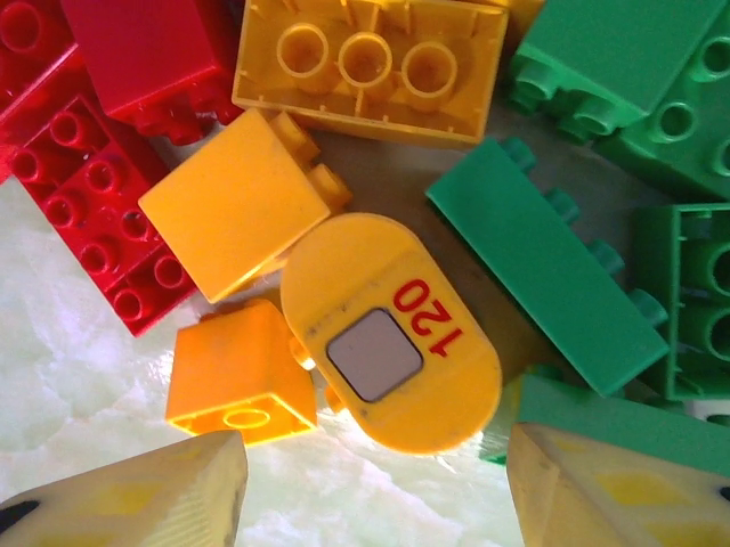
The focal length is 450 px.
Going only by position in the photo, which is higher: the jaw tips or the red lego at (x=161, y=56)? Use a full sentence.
In the photo, the red lego at (x=161, y=56) appears higher than the jaw tips.
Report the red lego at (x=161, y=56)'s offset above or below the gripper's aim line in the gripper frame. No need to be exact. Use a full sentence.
Seen from the wrist camera, the red lego at (x=161, y=56) sits off the gripper axis vertically, at 75 millimetres up.
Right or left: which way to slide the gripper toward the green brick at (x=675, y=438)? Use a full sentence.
Compared with the jaws, the green brick at (x=675, y=438) is off to the right.
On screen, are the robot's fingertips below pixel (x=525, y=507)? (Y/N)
N.
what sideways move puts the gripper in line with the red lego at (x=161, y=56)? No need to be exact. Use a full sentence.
Compared with the fingertips, the red lego at (x=161, y=56) sits off to the side by 51 millimetres to the left.
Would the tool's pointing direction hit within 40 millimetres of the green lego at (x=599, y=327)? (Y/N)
N
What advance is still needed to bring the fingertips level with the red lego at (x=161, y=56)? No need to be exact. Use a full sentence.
The red lego at (x=161, y=56) lies ahead of the gripper tips, along the gripper axis, by 48 millimetres.
